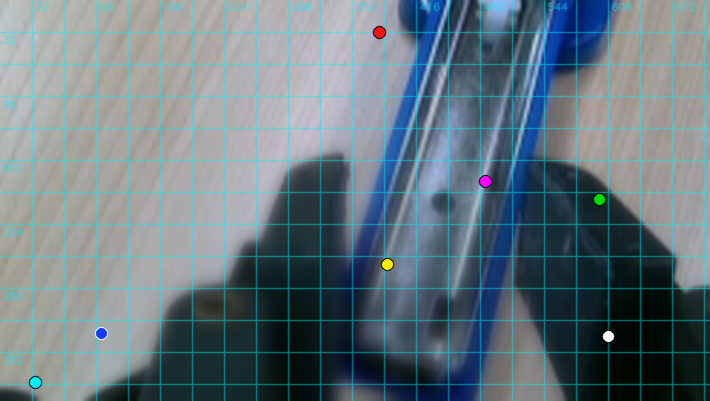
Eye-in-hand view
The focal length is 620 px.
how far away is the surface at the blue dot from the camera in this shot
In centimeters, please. Approx. 13.8 cm
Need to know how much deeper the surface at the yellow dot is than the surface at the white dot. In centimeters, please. Approx. 2.7 cm
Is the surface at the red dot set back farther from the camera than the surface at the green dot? Yes
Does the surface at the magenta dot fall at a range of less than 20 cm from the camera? Yes
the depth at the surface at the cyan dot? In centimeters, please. Approx. 13.6 cm
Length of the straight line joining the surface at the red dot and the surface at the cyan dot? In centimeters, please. Approx. 11.3 cm
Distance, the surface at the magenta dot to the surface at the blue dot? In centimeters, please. Approx. 9.1 cm
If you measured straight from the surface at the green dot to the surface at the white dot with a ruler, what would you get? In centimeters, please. Approx. 2.1 cm
